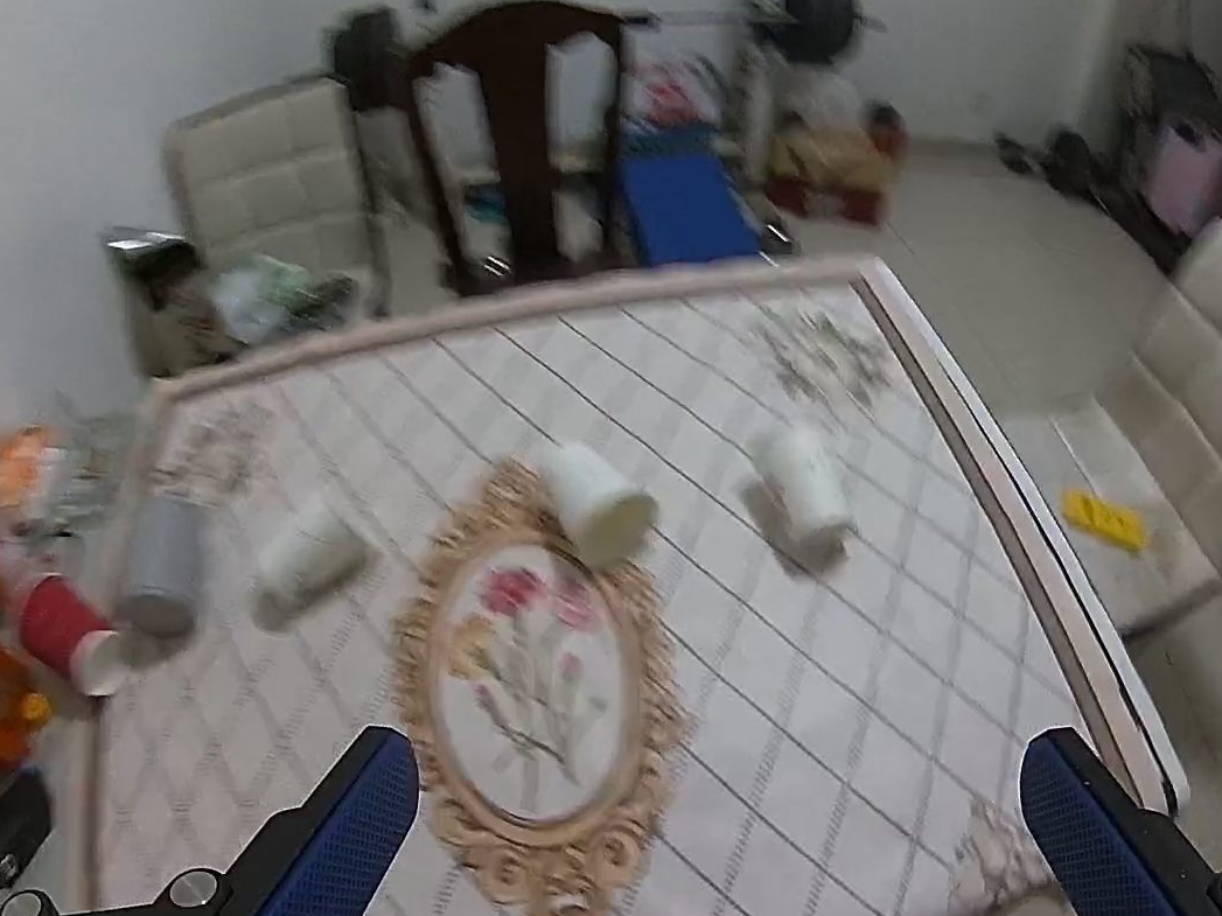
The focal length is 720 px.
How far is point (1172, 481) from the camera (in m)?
1.017
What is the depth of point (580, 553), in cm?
53.7
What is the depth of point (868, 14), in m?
2.061
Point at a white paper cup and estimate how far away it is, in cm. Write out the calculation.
Position in the image: (605, 510)
Edge pixels: (563, 444), (633, 553)
Size in the image = √((633 − 563)² + (553 − 444)²) = 130 px
Real size ≈ 10.4 cm
Distance from the camera = focal length × real size ÷ size in the image = 720 × 10.4 ÷ 130 = 57.6 cm
